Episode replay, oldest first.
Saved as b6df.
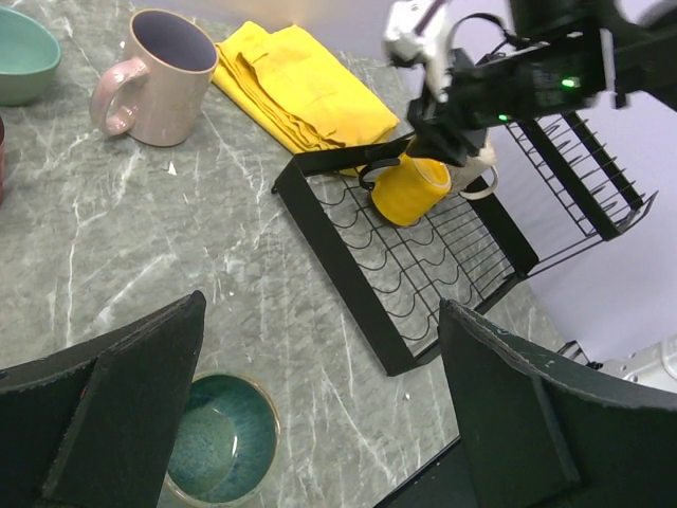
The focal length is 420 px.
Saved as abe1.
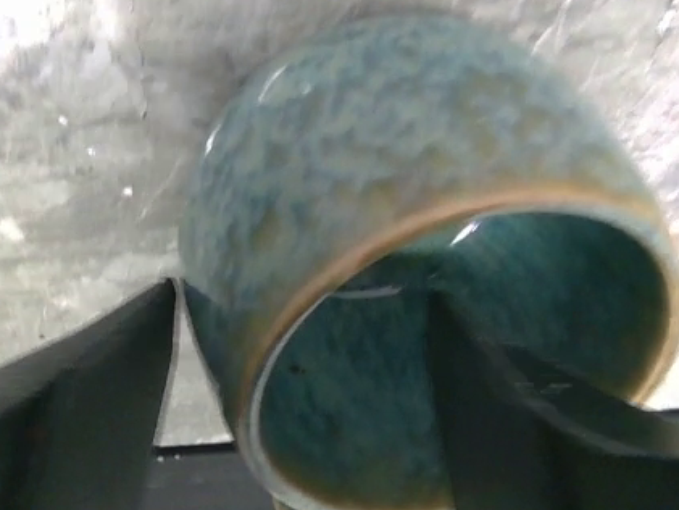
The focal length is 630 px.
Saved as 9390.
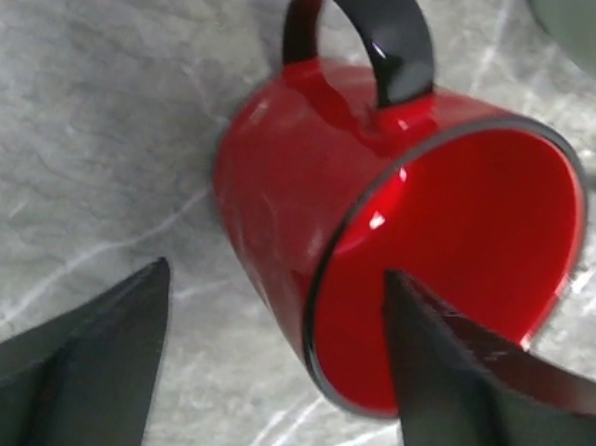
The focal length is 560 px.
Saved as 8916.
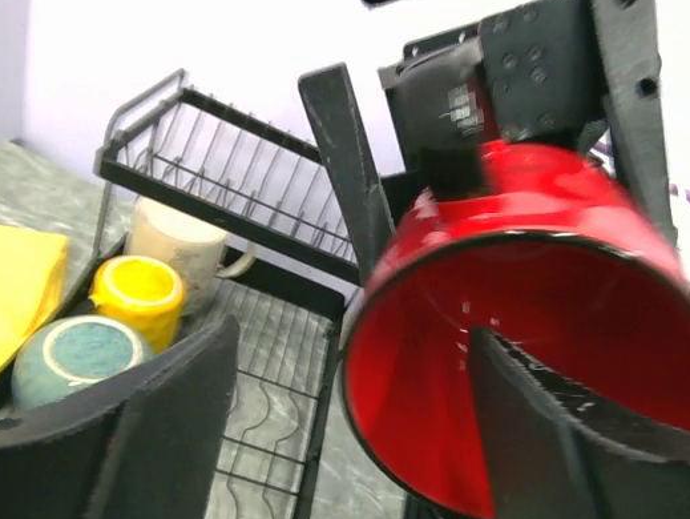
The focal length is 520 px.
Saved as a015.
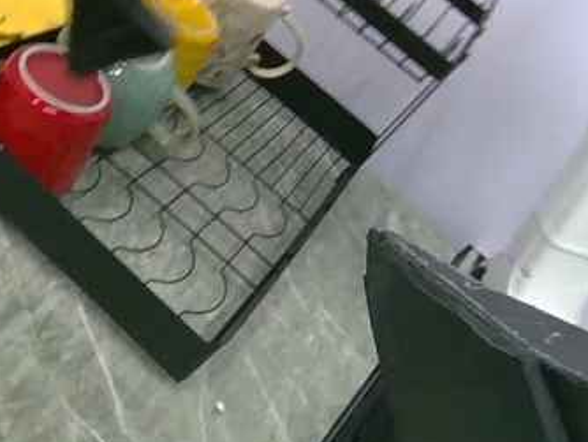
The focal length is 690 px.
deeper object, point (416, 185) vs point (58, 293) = Point (416, 185).
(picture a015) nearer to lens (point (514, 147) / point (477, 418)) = Point (477, 418).
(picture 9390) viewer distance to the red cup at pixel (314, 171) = 13.3cm.
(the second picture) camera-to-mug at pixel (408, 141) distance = 10.1cm.
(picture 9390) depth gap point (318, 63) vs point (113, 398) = 6.0cm.
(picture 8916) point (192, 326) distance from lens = 62.3cm.
